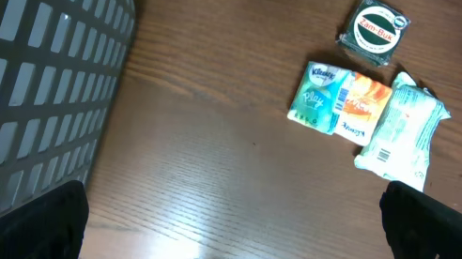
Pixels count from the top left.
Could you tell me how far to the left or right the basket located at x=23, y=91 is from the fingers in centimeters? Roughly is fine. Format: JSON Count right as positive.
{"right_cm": -13}
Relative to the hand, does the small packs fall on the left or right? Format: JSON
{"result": "right"}
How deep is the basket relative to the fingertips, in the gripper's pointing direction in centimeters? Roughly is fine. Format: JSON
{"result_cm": 10}
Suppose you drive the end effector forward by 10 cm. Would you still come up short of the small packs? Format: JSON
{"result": true}
